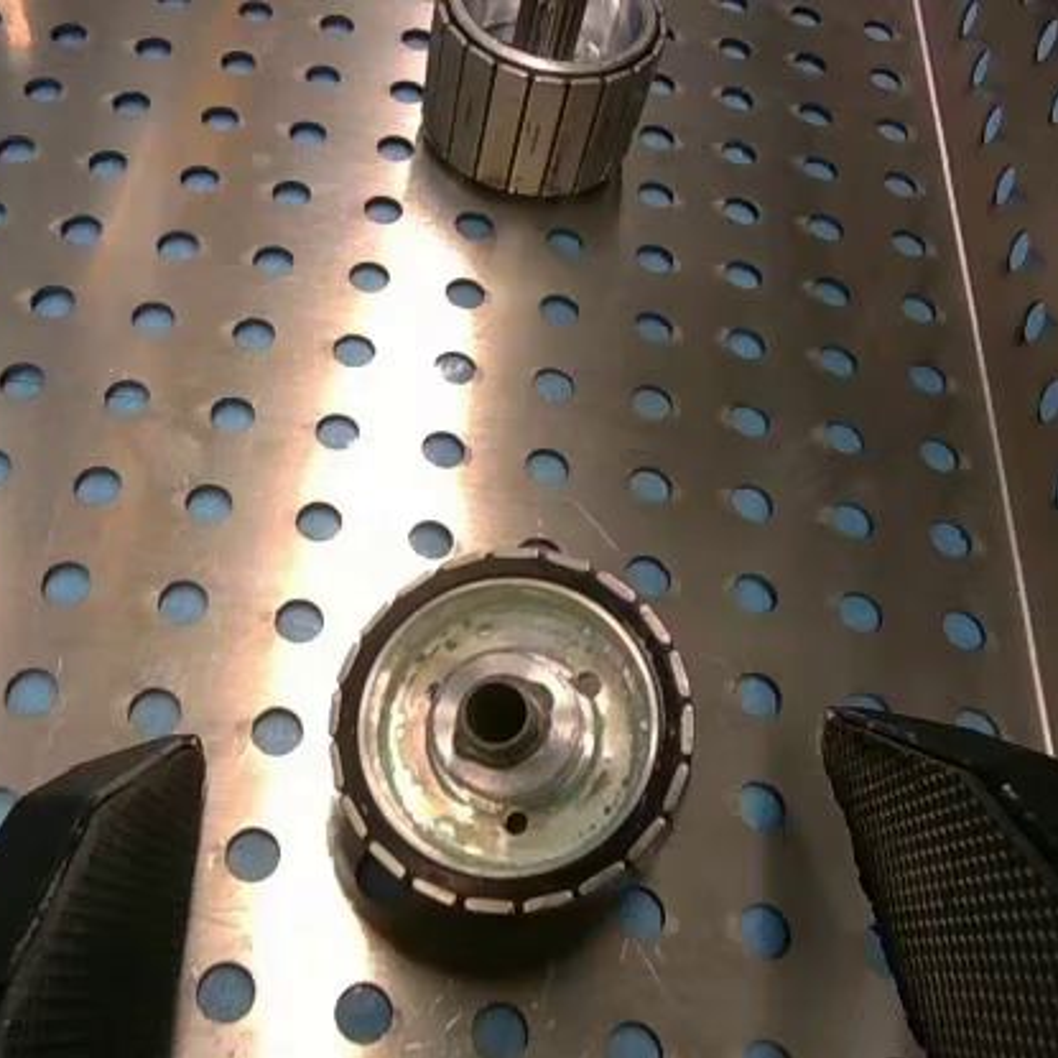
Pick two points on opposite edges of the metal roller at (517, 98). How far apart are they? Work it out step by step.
Physical size ≈ 3.5 cm
Edge pixels: (427, 98), (643, 98)
Size in the image = 643 - 427 = 216 px
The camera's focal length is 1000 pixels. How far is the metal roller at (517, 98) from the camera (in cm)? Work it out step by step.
Distance = focal length × physical size / size in the image = 1000 × 3.5 / 216 = 16.2 cm
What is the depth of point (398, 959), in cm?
11.2
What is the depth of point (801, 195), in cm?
17.6
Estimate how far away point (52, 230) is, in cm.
15.6
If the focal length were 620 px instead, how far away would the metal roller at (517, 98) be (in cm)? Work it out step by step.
Distance = focal length × physical size / size in the image = 620 × 3.5 / 216 = 10.0 cm
